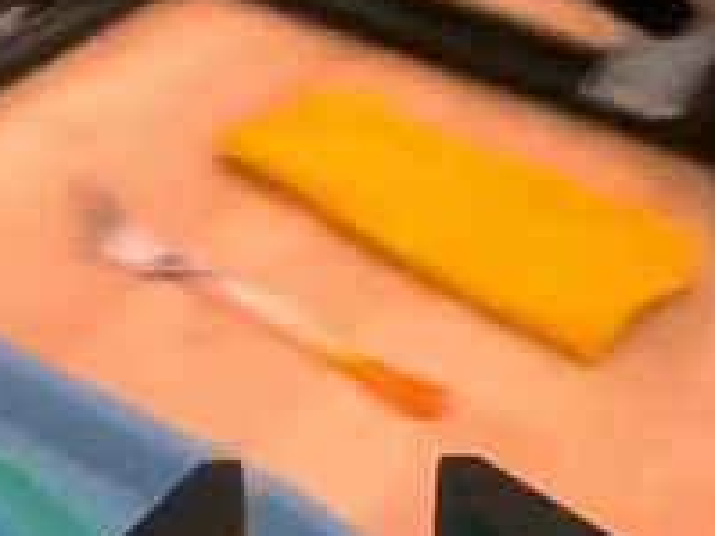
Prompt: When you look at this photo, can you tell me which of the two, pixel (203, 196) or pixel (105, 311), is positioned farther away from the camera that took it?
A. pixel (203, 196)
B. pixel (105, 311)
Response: A. pixel (203, 196)

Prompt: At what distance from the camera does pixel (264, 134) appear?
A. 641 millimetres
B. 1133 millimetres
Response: A. 641 millimetres

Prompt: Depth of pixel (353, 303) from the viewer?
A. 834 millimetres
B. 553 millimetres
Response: B. 553 millimetres

